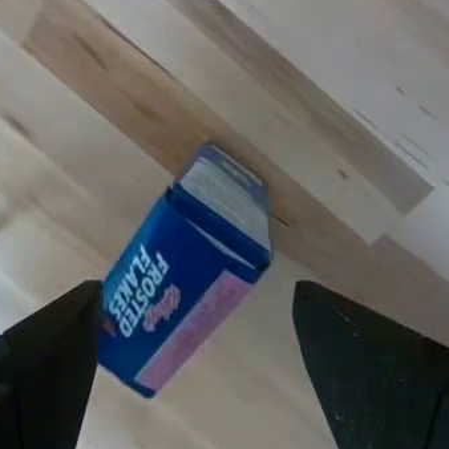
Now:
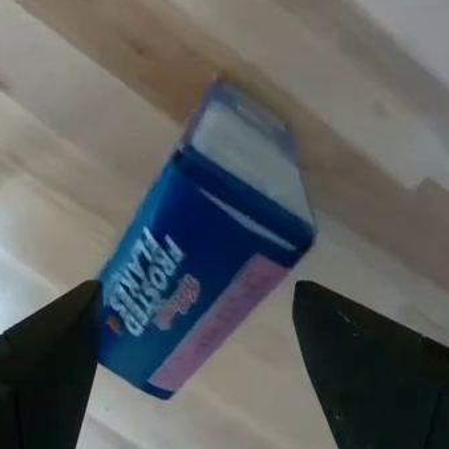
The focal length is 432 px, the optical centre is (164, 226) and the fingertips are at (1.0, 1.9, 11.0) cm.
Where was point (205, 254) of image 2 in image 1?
[185, 268]
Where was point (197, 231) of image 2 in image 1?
[180, 250]
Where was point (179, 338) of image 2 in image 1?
[163, 339]
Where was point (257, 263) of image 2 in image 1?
[226, 278]
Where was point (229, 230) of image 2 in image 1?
[205, 250]
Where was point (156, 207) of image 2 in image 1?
[150, 229]
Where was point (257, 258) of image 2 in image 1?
[226, 273]
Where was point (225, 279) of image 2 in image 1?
[201, 290]
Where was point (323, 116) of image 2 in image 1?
[295, 178]
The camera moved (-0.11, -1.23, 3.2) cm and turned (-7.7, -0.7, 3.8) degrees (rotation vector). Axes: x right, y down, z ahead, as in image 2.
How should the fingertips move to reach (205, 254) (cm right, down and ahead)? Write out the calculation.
In image 1: (185, 268)
Lens distortion: small
Without the rotation = (185, 268) rotated by (7.7, 0.7, -3.8) degrees = (191, 208)
Parallax in y = 208 - 254 = -46 px
Pixels from centre = 208 - 226 = -18 px
Depth = (focal length · move down - pixels from centre · move ahead) / parallax = (432 · (-1.23) - (-18) · 3.2) / (-46) = (-531.36 - (-57.6)) / (-46) = -473.76 / (-46) = 10.3 cm
Right of the camera = (x - centre x) · depth / focal length = (205 - 164) · 10.3 / 432 = 1.0 cm
Down from the camera = (y - centre y) · depth / focal length = (254 - 226) · 10.3 / 432 = 0.7 cm
From the fingertips = (right, down, depth) - fingertips = (1.0, 0.7, 10.3) - (1.0, 1.9, 11.0) = (0.0, -1.2, -0.7) cm
Between the fingers? maybe
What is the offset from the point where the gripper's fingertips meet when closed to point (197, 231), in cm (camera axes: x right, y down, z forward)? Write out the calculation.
In image 1: (180, 250)
Lens distortion: small
Without the rotation = (180, 250) rotated by (7.7, 0.7, -3.8) degrees = (185, 191)
Parallax in y = 191 - 231 = -40 px
Pixels from centre = 191 - 226 = -35 px
Depth = (focal length · move down - pixels from centre · move ahead) / parallax = (432 · (-1.23) - (-35) · 3.2) / (-40) = (-531.36 - (-112)) / (-40) = -419.36 / (-40) = 10.5 cm
Right of the camera = (x - centre x) · depth / focal length = (197 - 164) · 10.5 / 432 = 0.8 cm
Down from the camera = (y - centre y) · depth / focal length = (231 - 226) · 10.5 / 432 = 0.1 cm
From the fingertips = (right, down, depth) - fingertips = (0.8, 0.1, 10.5) - (1.0, 1.9, 11.0) = (-0.2, -1.8, -0.5) cm
Between the fingers? no
